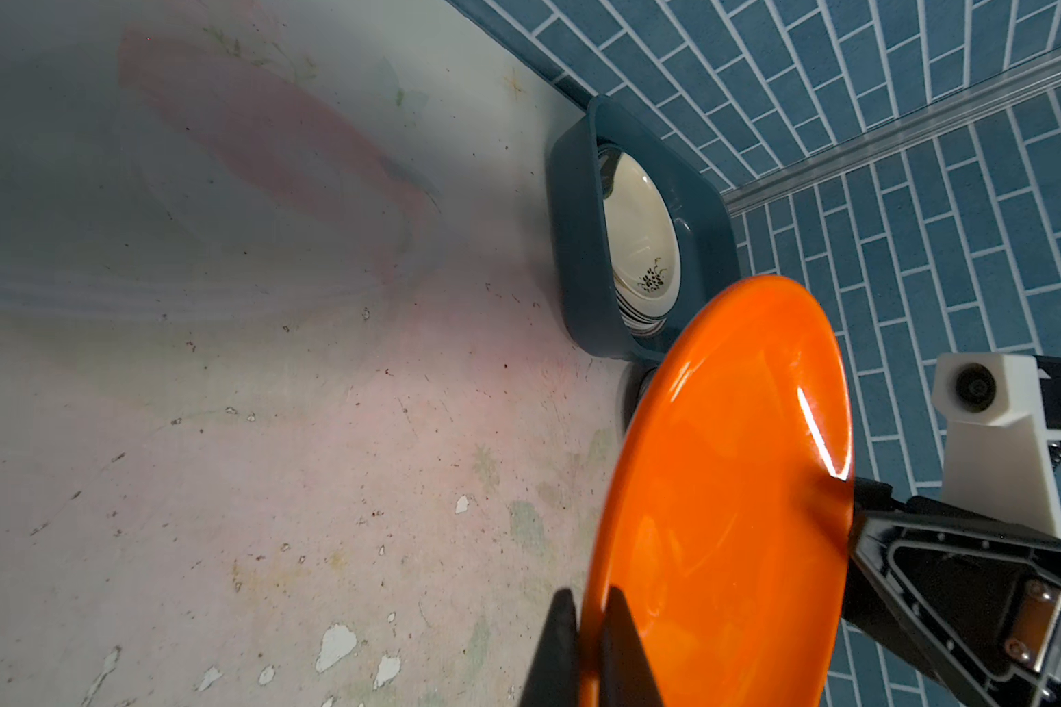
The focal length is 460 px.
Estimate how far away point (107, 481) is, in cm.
19.2
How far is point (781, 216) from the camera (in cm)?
81.2
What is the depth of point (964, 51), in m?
0.574
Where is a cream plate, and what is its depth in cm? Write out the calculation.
Position in the image: (638, 227)
Edge pixels: (629, 155), (654, 317)
Apparent size = √((654 - 629)² + (317 - 155)²) = 164 px
True size ≈ 16.5 cm
Distance = focal length × true size / apparent size = 460 × 16.5 / 164 = 46.3 cm
